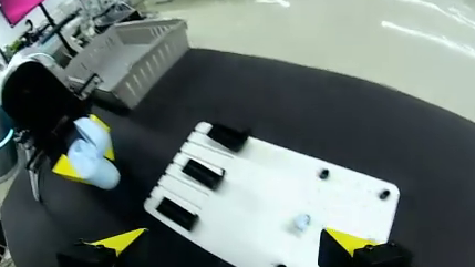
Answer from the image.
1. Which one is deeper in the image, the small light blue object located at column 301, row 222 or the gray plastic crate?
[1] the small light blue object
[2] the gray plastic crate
2
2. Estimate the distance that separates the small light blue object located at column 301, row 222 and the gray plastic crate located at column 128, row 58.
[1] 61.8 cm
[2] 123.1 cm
1
